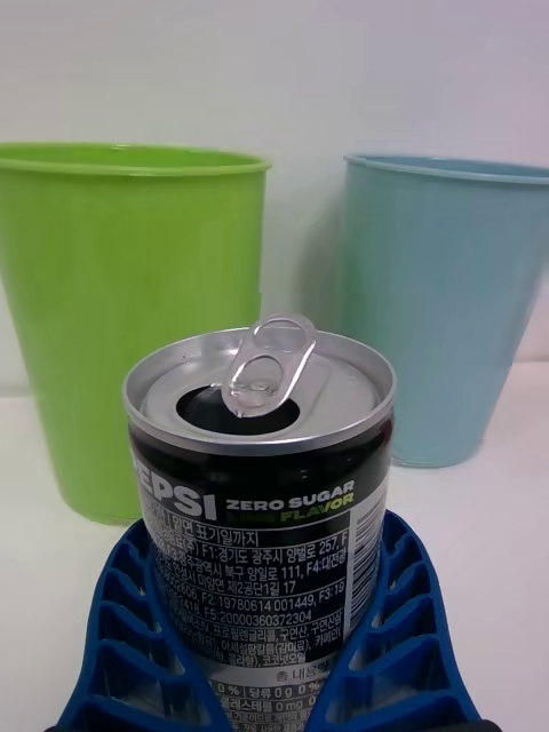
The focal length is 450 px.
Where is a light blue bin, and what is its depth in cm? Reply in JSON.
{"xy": [451, 278], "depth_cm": 29.0}
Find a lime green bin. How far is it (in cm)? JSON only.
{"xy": [90, 265], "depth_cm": 21.1}
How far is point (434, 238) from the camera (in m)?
0.282
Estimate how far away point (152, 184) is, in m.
0.196
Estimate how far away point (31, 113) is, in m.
0.331
